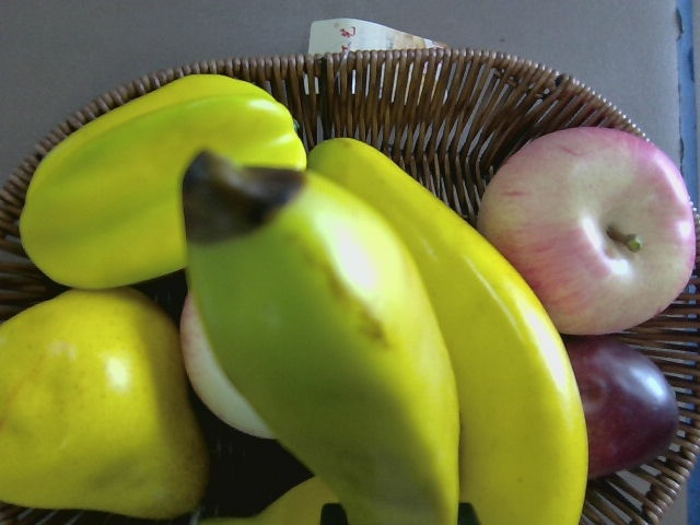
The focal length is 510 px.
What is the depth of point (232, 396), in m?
0.157
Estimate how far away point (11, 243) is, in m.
0.191
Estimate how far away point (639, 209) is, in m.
0.178
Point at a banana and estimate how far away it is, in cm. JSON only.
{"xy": [307, 287], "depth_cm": 11.1}
